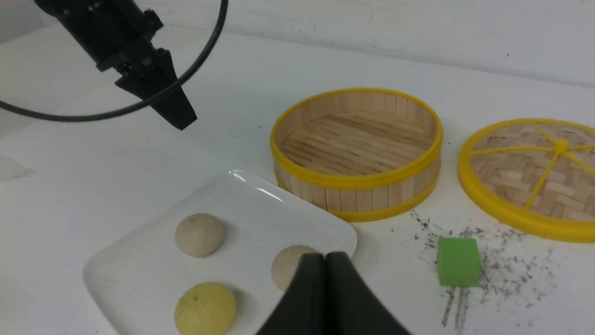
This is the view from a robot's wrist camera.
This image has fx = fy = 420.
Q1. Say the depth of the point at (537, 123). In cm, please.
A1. 52 centimetres

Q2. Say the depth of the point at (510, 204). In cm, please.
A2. 44 centimetres

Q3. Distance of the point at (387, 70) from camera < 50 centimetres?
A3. no

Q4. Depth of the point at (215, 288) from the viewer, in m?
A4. 0.40 metres

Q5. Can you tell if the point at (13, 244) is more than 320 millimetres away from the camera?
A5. yes

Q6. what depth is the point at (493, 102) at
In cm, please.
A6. 62 centimetres

